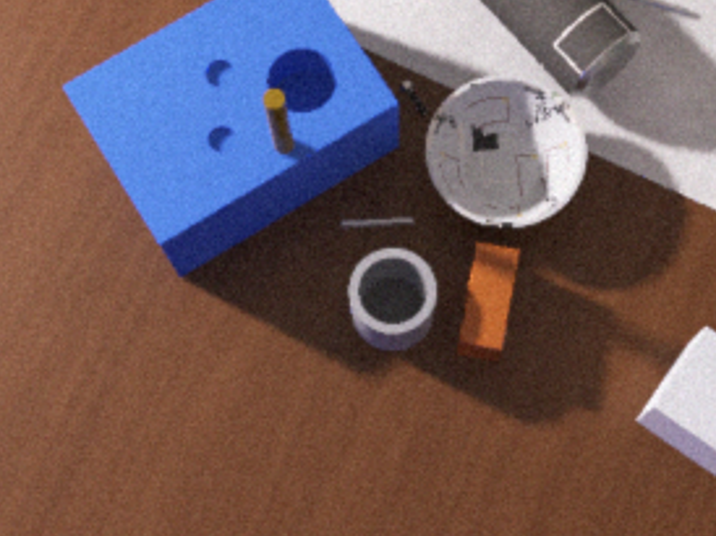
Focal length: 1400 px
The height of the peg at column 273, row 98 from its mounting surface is 6.5 cm.
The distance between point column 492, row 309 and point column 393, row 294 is 6.3 cm.
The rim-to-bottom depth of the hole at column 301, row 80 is 3.1 cm.
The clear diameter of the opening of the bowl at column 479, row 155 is 8.4 cm.
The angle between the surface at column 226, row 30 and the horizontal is 0 degrees.
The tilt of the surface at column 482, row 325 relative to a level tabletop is 0 degrees.
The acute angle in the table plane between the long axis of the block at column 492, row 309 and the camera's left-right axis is 79 degrees.
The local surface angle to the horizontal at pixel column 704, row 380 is 0 degrees.
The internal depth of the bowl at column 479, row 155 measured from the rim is 3.0 cm.
